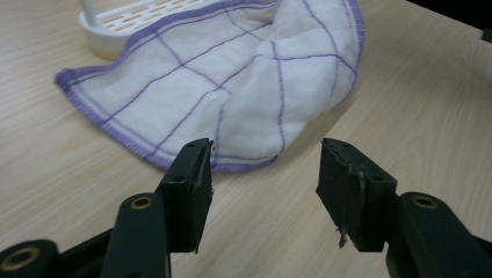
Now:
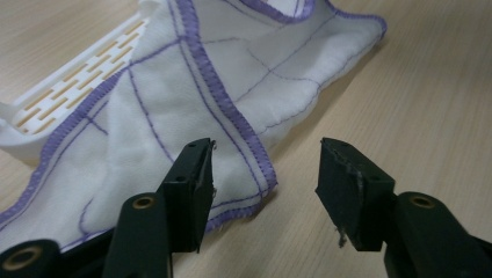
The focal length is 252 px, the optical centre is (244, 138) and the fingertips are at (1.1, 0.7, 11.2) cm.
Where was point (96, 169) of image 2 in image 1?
[156, 65]
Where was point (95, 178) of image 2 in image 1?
[155, 70]
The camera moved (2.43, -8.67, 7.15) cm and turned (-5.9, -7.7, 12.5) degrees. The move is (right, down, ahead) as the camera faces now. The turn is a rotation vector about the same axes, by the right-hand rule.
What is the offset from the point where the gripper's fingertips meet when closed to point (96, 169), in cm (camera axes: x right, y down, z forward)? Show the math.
Same point in image 1: (156, 65)
Lens distortion: small
Without the rotation = (156, 65) rotated by (5.9, 7.7, -12.5) degrees = (174, 57)
Disparity in y = 57 - 169 = -112 px
Pixels from centre = 57 - 138 = -81 px
Depth = (focal length · move down - pixels from centre · move ahead) / disparity = (252 · (-8.67) - (-81) · 7.15) / (-112) = (-2184.84 - (-579.15)) / (-112) = -1605.69 / (-112) = 14.3 cm
Right of the camera = (x - centre x) · depth / focal length = (96 - 244) · 14.3 / 252 = -8.4 cm
Down from the camera = (y - centre y) · depth / focal length = (169 - 138) · 14.3 / 252 = 1.8 cm
From the fingertips = (right, down, depth) - fingertips = (-8.4, 1.8, 14.3) - (1.1, 0.7, 11.2) = (-9.5, 1.1, 3.1) cm
Would the fingertips close on that exact spot? no
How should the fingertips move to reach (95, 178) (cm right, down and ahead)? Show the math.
Same point in image 1: (155, 70)
Lens distortion: small
Without the rotation = (155, 70) rotated by (5.9, 7.7, -12.5) degrees = (174, 62)
Disparity in y = 62 - 178 = -116 px
Pixels from centre = 62 - 138 = -76 px
Depth = (focal length · move down - pixels from centre · move ahead) / disparity = (252 · (-8.67) - (-76) · 7.15) / (-116) = (-2184.84 - (-543.4)) / (-116) = -1641.44 / (-116) = 14.2 cm
Right of the camera = (x - centre x) · depth / focal length = (95 - 244) · 14.2 / 252 = -8.4 cm
Down from the camera = (y - centre y) · depth / focal length = (178 - 138) · 14.2 / 252 = 2.3 cm
From the fingertips = (right, down, depth) - fingertips = (-8.4, 2.3, 14.2) - (1.1, 0.7, 11.2) = (-9.5, 1.6, 3.0) cm
Would the fingertips close on that exact spot? no
